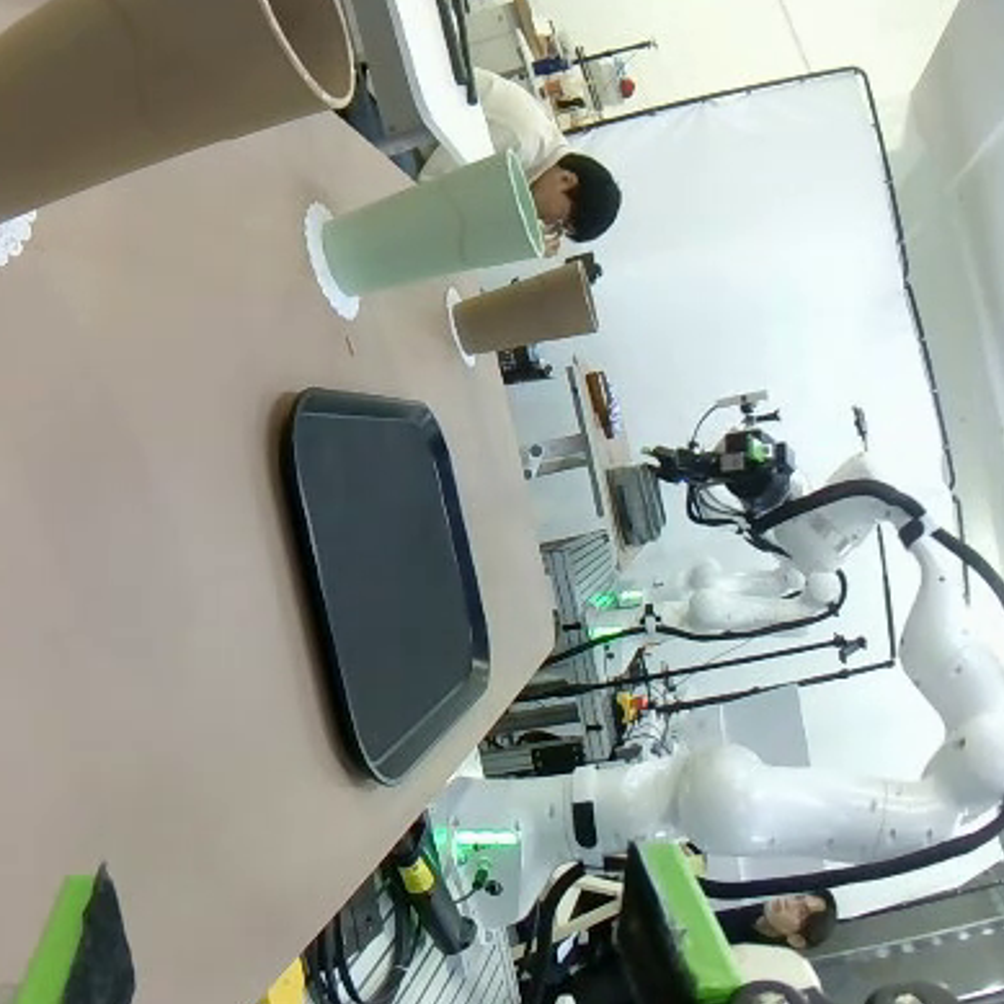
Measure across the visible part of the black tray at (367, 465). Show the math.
Real span ≈ 26.7 cm
Edge pixels: (350, 394), (429, 749)
Span in pixels = √((429 - 350)² + (749 - 394)²) = 364 px
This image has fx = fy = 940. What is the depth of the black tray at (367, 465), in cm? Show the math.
Depth = focal length · real span / span in pixels = 940 · 26.7 / 364 = 69.0 cm
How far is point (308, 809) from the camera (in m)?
0.512
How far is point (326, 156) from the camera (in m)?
0.770
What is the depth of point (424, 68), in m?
1.336
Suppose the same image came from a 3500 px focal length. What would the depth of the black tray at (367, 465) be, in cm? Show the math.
Depth = focal length · real span / span in pixels = 3500 · 26.7 / 364 = 256.7 cm
